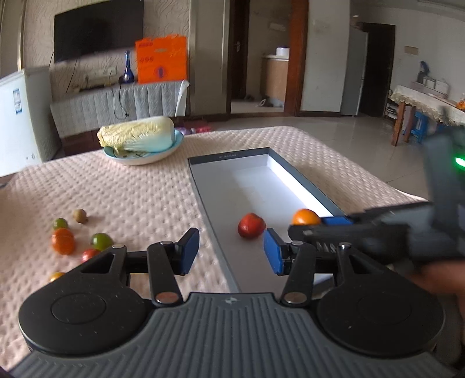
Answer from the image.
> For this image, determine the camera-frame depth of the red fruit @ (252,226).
Somewhere near 10.6 inches.
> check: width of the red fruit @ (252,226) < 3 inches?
Yes.
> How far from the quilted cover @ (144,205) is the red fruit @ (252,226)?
roughly 7.3 inches
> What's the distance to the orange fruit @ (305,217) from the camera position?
Roughly 9.0 inches.
